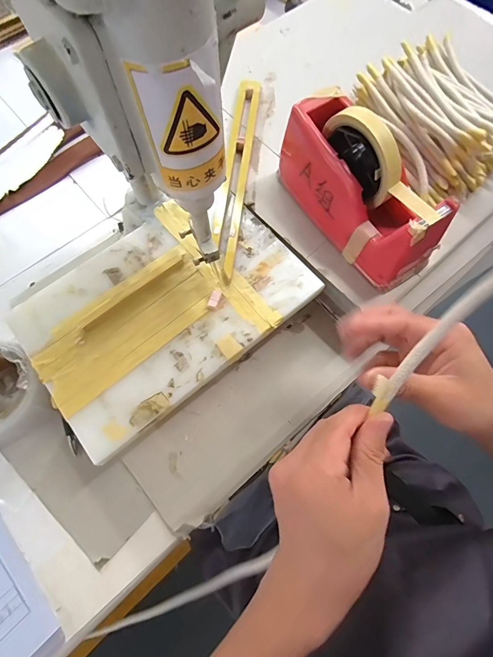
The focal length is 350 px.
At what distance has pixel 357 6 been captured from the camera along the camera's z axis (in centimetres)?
55.2

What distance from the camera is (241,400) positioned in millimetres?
409

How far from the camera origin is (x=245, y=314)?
1.250 feet

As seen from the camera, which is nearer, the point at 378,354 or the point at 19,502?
the point at 378,354

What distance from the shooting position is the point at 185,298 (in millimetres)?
387

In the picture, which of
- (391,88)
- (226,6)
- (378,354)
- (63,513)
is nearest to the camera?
(226,6)

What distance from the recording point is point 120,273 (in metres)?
0.40

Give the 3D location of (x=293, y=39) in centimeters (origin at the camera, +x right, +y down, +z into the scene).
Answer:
(7.0, -43.6, 52.7)

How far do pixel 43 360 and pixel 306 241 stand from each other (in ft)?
1.04

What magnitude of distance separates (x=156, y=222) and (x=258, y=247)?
0.423 ft

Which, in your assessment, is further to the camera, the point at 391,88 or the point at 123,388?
the point at 391,88

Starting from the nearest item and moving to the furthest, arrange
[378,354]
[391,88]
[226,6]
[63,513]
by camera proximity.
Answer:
[226,6] < [378,354] < [63,513] < [391,88]

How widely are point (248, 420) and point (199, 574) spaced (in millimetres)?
312

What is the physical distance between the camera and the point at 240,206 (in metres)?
0.42

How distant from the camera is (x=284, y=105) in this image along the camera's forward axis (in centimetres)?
48.5

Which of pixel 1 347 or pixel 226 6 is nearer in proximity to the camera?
pixel 226 6

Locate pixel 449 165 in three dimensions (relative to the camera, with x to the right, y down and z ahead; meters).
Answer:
(0.235, -0.188, 0.403)

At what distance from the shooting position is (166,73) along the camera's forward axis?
178mm

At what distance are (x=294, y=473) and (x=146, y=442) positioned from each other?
0.751 feet

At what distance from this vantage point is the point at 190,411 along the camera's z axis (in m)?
0.41

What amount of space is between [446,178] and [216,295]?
303 millimetres

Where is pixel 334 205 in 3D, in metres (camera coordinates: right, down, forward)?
(0.093, -0.131, 0.369)

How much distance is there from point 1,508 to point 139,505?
0.15 meters
